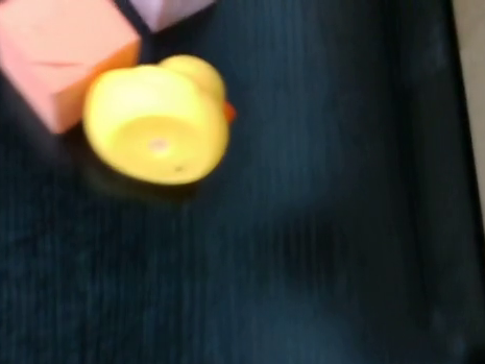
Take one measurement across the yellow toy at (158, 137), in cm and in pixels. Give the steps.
Real size ≈ 4.6 cm
Endpoints: (143, 64), (169, 185)
Size in the image = √((169 - 143)² + (185 - 64)²) = 124 px
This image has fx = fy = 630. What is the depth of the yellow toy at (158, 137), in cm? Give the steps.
Depth = focal length × real size / size in the image = 630 × 4.6 / 124 = 23.4 cm
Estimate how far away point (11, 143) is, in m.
0.234
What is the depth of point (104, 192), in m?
0.238
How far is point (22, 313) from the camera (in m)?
0.224
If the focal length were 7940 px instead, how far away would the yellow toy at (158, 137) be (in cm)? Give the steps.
Depth = focal length × real size / size in the image = 7940 × 4.6 / 124 = 294.5 cm
